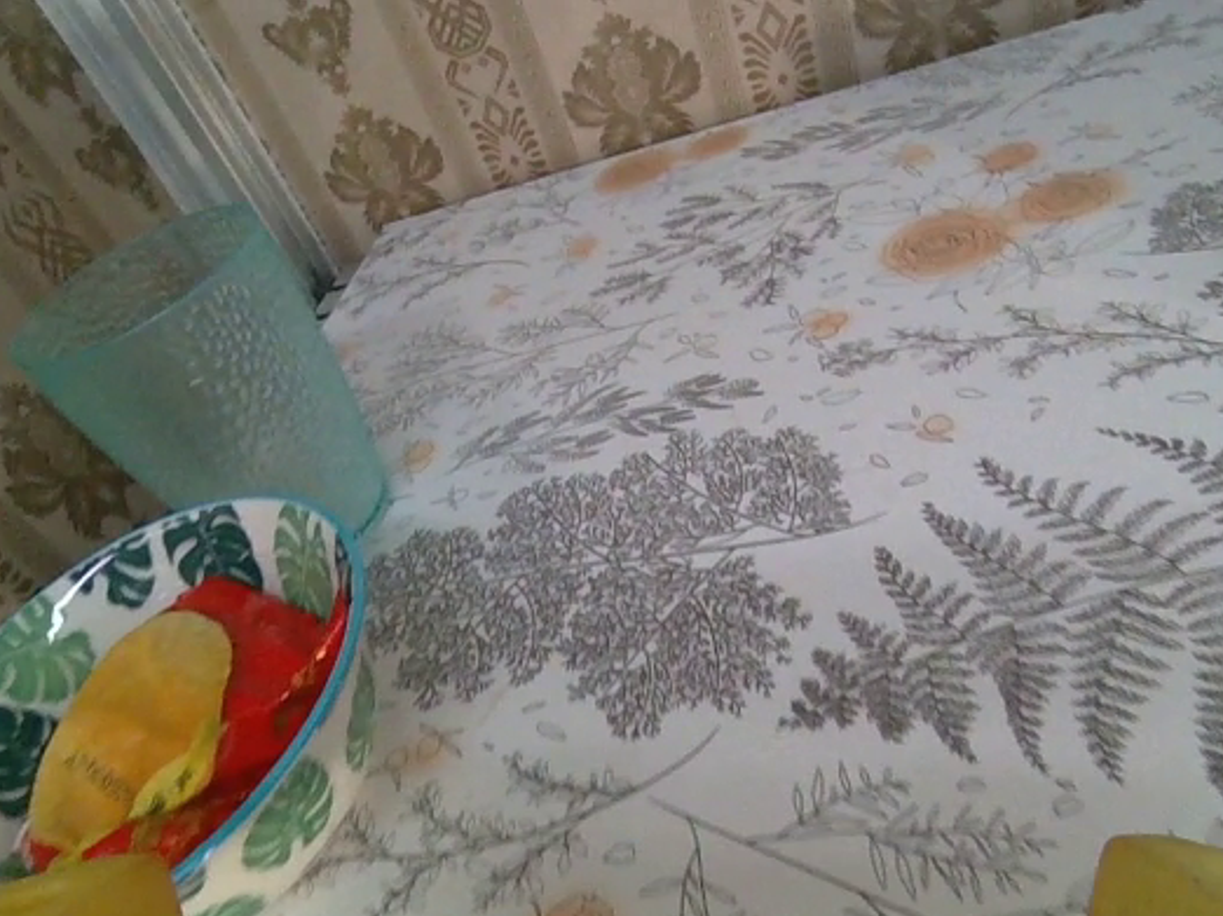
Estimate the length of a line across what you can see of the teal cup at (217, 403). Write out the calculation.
Actual span ≈ 6.7 cm
Edges: (125, 470), (319, 330)
Span in pixels = √((319 - 125)² + (470 - 330)²) = 239 px
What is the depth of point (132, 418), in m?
0.24
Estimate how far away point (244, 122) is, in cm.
47.4
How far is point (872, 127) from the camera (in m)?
0.38
